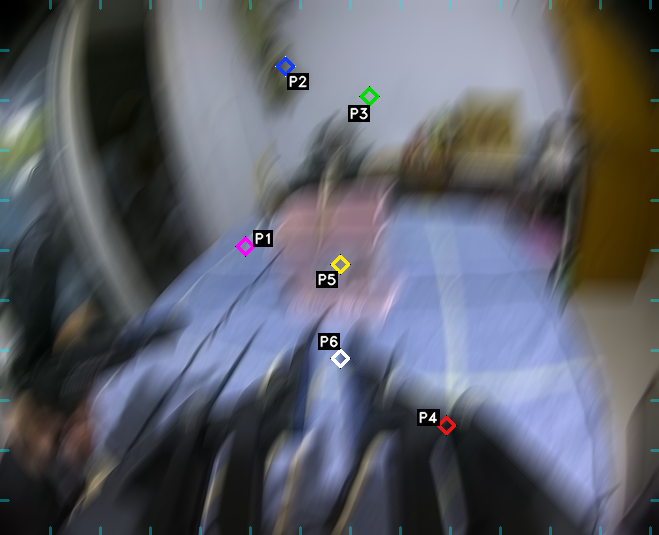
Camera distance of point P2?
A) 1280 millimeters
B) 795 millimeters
A)
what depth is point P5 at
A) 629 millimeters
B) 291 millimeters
B)
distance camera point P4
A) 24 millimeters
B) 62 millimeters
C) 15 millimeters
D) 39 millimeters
B)
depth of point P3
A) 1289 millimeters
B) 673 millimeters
A)
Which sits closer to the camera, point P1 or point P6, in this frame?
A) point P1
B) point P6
B)
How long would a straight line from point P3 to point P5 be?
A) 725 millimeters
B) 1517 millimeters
B)
